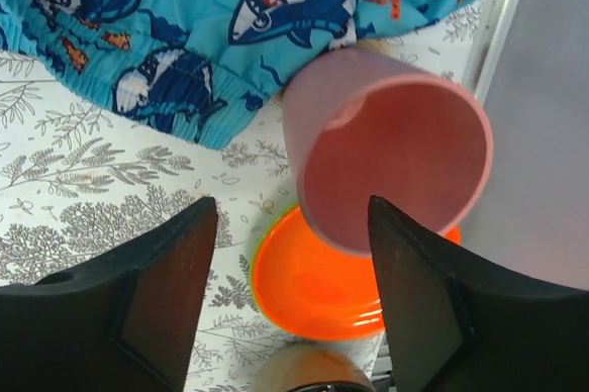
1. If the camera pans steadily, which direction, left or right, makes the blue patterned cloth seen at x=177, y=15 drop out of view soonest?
right
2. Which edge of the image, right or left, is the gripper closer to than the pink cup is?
left
